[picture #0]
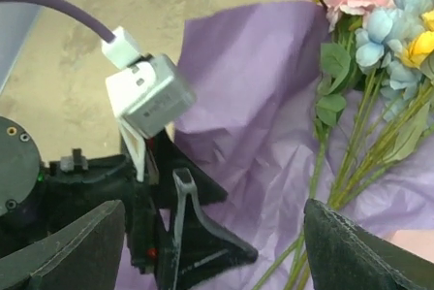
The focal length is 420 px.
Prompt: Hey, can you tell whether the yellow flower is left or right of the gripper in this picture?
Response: Right.

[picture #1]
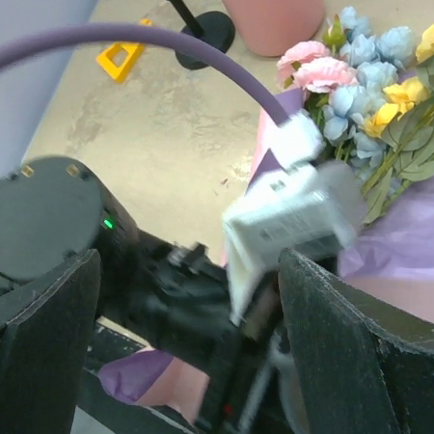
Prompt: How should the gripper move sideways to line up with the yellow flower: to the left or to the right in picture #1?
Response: Right.

